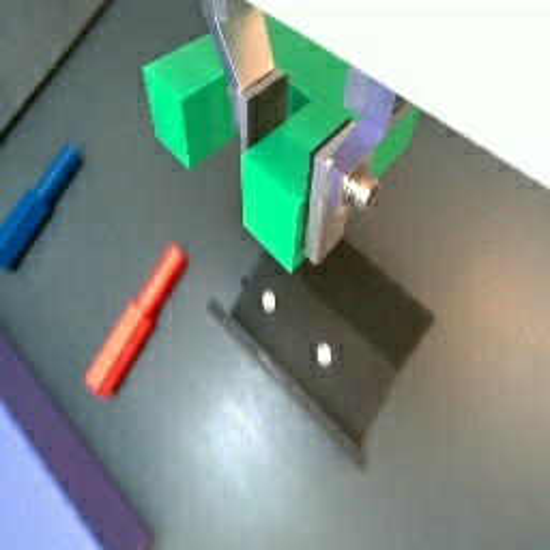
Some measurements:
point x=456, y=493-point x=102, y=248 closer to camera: point x=456, y=493
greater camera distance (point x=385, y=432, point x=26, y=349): point x=26, y=349
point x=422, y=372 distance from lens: 242 mm
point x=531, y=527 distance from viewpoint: 215 mm
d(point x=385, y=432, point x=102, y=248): 258 mm
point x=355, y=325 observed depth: 246 mm
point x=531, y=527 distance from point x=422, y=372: 94 mm
